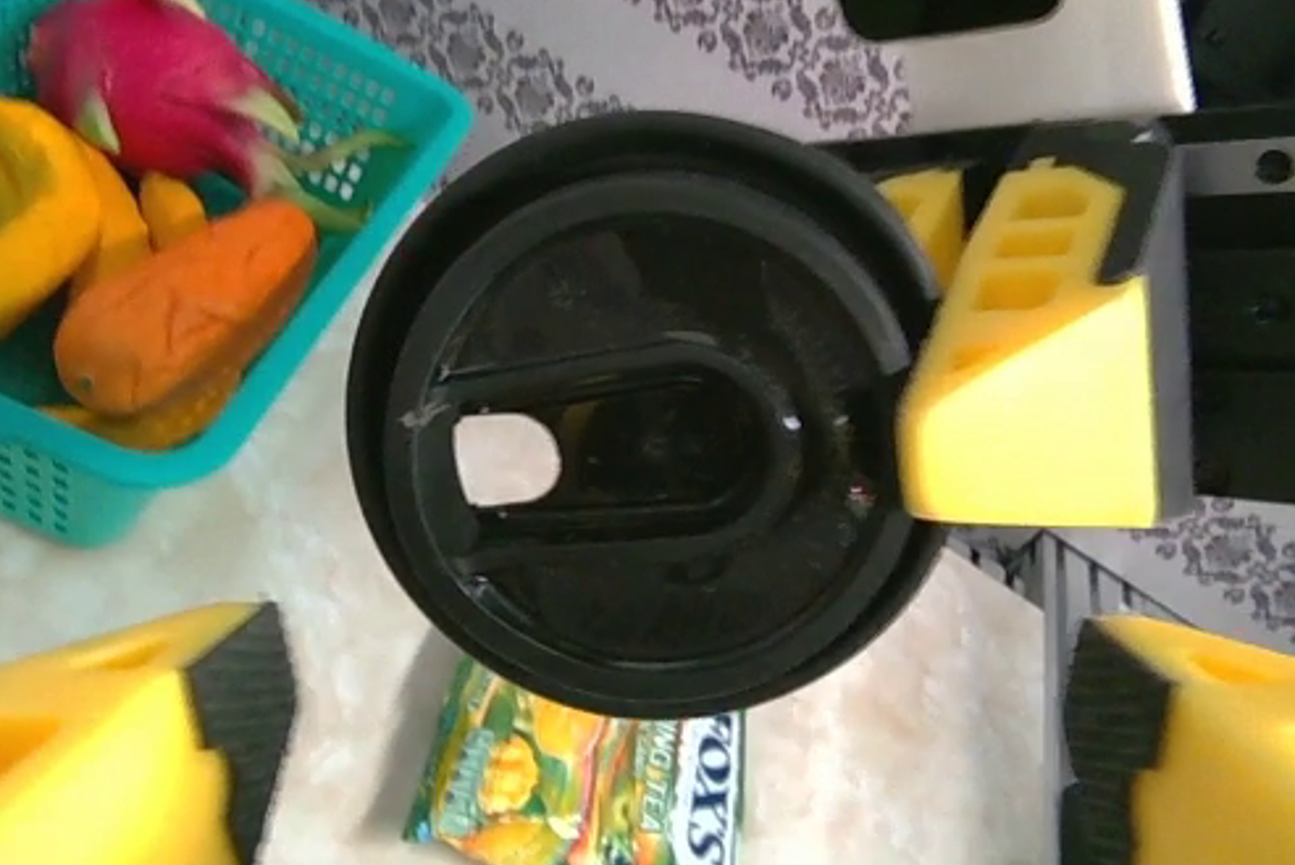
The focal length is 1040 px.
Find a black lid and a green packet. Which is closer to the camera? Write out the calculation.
Black lid: pixel (684, 290), depth ≈ 13.5 cm
Green packet: pixel (597, 808), depth ≈ 41.9 cm
Compare the depths: 13.5 < 41.9
Answer: black lid
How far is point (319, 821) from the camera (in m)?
0.390
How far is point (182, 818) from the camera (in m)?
0.075
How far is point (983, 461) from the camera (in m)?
0.127
